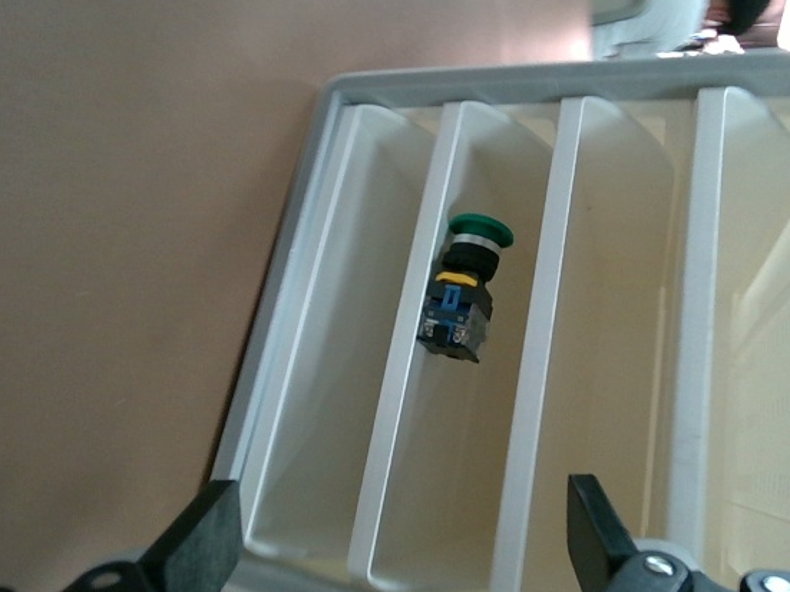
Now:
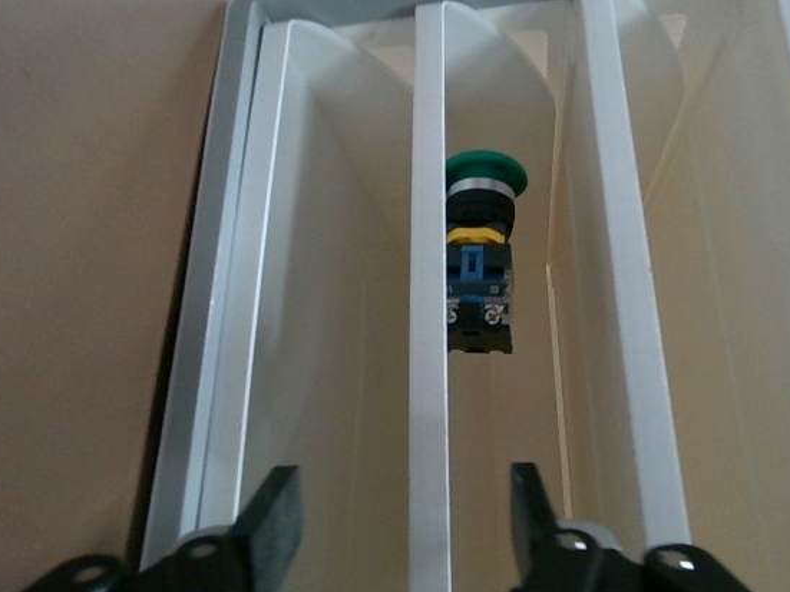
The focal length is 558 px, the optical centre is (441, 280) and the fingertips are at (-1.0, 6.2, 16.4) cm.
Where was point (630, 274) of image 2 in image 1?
[537, 326]
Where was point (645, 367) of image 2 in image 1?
[531, 392]
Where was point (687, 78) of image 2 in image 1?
[674, 162]
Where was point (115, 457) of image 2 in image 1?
[207, 401]
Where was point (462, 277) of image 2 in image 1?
[442, 306]
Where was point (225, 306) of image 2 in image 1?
[287, 306]
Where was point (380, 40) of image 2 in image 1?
[427, 116]
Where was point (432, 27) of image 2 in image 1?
[454, 120]
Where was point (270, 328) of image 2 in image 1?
[319, 321]
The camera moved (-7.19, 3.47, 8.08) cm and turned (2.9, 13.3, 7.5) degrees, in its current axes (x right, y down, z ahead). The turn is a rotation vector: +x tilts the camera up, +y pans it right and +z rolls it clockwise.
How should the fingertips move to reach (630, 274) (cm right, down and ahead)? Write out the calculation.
In image 1: (537, 326)
Lens distortion: small
With the camera's turn undone = (537, 326) rotated by (-2.9, -13.3, -7.5) degrees = (414, 349)
Shift in x = 414 − 630 = -216 px
Pixels from centre = 414 − 441 = -27 px
Depth = (focal length × move right − pixels from centre × move ahead) / shift = (558 × (-7.19) − (-27) × 8.08) / (-216) = (-4012.02 − (-218.16)) / (-216) = -3793.86 / (-216) = 17.6 cm
Right of the camera = (x − centre x) × depth / focal length = (630 − 441) × 17.6 / 558 = 6.0 cm
Down from the camera = (y − centre y) × depth / focal length = (274 − 280) × 17.6 / 558 = -0.2 cm
Offset = (right, down, depth) − fingertips = (6.0, -0.2, 17.6) − (-1.0, 6.2, 16.4) = (7.0, -6.4, 1.2) cm
Between the fingers? no
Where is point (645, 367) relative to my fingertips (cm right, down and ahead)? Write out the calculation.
In image 1: (531, 392)
Lens distortion: small
With the camera's turn undone = (531, 392) rotated by (-2.9, -13.3, -7.5) degrees = (417, 416)
Shift in x = 417 − 645 = -228 px
Pixels from centre = 417 − 441 = -24 px
Depth = (focal length × move right − pixels from centre × move ahead) / shift = (558 × (-7.19) − (-24) × 8.08) / (-228) = (-4012.02 − (-193.92)) / (-228) = -3818.1 / (-228) = 16.7 cm
Right of the camera = (x − centre x) × depth / focal length = (645 − 441) × 16.7 / 558 = 6.1 cm
Down from the camera = (y − centre y) × depth / focal length = (367 − 280) × 16.7 / 558 = 2.6 cm
Offset = (right, down, depth) − fingertips = (6.1, 2.6, 16.7) − (-1.0, 6.2, 16.4) = (7.1, -3.6, 0.3) cm
Between the fingers? no
